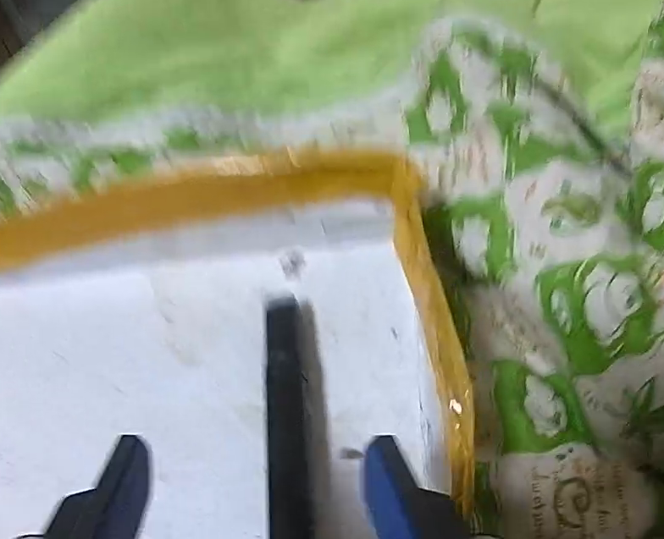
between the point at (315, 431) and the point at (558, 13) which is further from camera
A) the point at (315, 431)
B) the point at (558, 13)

B) the point at (558, 13)

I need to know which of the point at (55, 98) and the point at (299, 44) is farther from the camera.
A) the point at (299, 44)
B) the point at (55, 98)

A) the point at (299, 44)

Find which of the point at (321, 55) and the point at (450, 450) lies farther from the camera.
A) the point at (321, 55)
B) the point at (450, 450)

A) the point at (321, 55)

